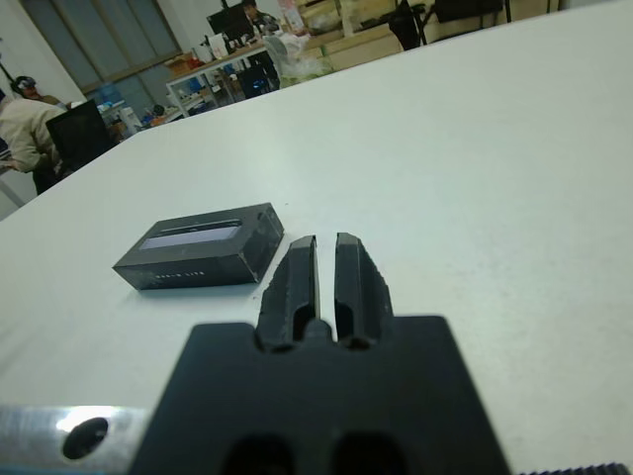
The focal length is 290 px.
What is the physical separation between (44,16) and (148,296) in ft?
15.24

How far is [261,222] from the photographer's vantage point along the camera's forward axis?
19.7 cm

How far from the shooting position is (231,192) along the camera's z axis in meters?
0.31

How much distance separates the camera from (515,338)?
112 mm

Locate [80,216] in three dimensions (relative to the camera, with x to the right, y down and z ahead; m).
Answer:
(-0.347, -0.053, 0.410)

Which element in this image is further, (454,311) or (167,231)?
(167,231)

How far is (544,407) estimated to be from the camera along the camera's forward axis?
0.306ft

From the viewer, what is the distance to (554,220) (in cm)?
15.0

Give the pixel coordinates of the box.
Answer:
(199, 252)

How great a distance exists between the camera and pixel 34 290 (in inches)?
10.99

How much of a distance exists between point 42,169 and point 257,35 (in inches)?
100.92

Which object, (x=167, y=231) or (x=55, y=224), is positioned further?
(x=55, y=224)

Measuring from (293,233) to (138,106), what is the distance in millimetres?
4735

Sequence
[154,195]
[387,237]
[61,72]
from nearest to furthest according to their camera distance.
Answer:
[387,237] → [154,195] → [61,72]

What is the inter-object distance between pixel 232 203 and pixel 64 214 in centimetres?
35.1

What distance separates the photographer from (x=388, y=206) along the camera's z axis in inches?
8.02

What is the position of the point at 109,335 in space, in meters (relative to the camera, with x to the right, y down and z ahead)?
(-0.141, 0.053, 0.189)

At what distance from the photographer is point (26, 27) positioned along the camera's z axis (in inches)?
105.31

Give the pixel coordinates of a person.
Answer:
(25, 119)
